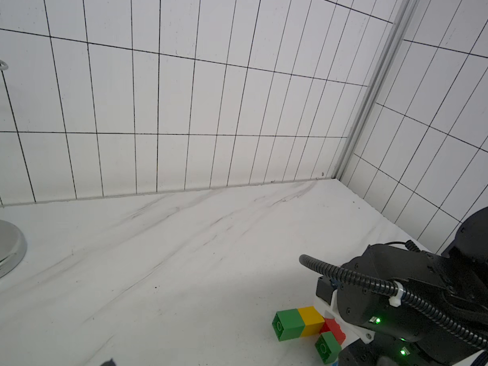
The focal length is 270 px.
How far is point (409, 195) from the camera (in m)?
0.775
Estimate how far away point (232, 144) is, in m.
0.706
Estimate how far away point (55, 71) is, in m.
0.468
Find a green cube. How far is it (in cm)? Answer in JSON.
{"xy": [287, 322], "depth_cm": 42.1}
